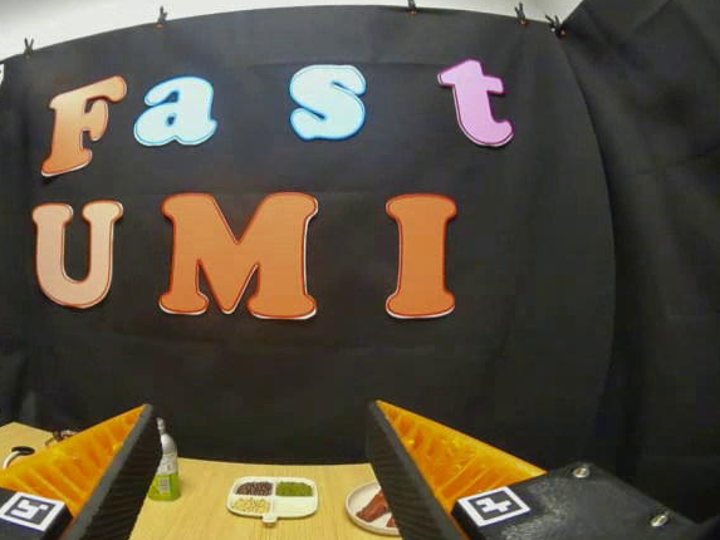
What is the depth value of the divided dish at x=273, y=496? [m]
About 0.636 meters.
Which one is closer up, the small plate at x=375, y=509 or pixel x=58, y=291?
The small plate at x=375, y=509.
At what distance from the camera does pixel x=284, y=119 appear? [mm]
About 964 millimeters.
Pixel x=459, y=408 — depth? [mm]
About 932 millimeters.
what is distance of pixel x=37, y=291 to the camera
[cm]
About 90.4 centimeters.
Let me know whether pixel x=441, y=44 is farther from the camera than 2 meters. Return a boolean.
False
